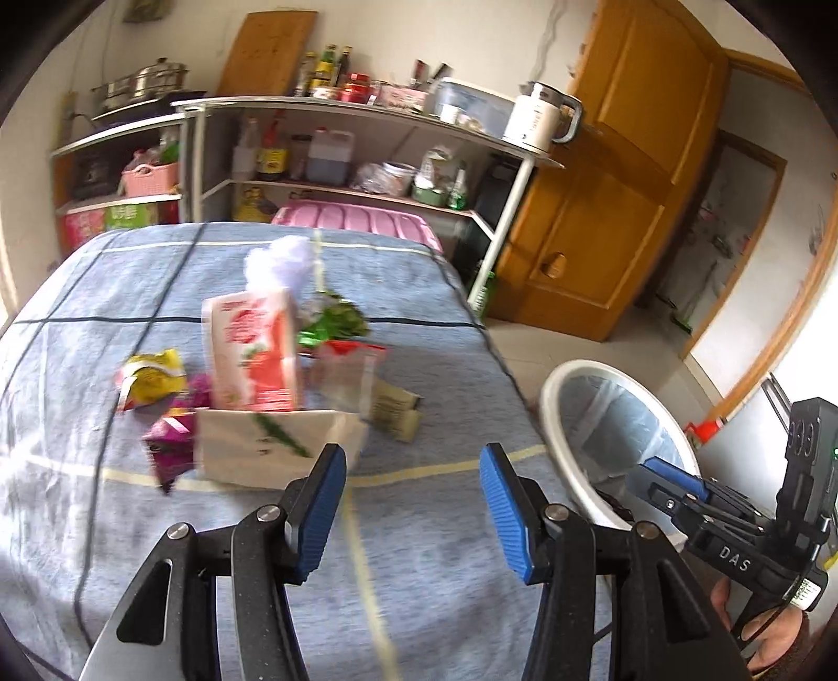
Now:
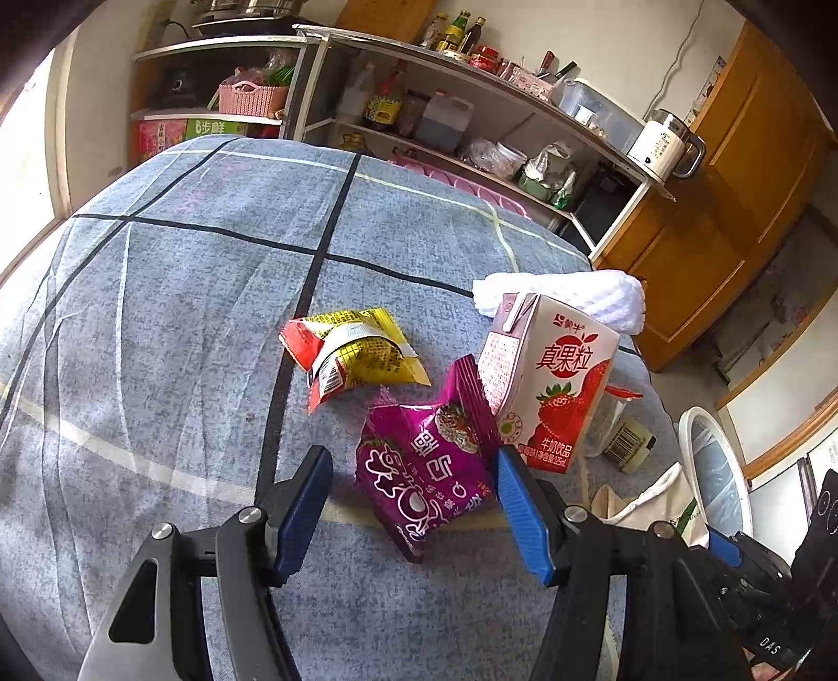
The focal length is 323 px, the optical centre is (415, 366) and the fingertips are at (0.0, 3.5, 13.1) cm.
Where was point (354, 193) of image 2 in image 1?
[192, 261]
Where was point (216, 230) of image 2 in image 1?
[93, 319]
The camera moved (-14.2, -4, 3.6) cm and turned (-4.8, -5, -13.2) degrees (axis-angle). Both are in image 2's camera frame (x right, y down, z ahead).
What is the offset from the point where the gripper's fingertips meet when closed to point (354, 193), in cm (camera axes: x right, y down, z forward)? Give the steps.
In image 1: (192, 261)
Lens distortion: too large to triangulate
Depth ≈ 26.4 cm
Right of the camera ≈ -5.6 cm
Down from the camera ≈ -16.0 cm
Offset = (right, down, depth) - fingertips = (-5.6, -16.0, 26.4) - (0.0, 3.5, 13.1) = (-5.6, -19.5, 13.3) cm
Between the fingers? no
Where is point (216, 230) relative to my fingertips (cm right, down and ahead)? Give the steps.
In image 1: (93, 319)
Lens distortion: too large to triangulate
Depth ≈ 17.4 cm
Right of the camera ≈ -13.5 cm
Down from the camera ≈ -9.2 cm
Offset = (right, down, depth) - fingertips = (-13.5, -9.2, 17.4) - (0.0, 3.5, 13.1) = (-13.5, -12.7, 4.3) cm
Between the fingers? no
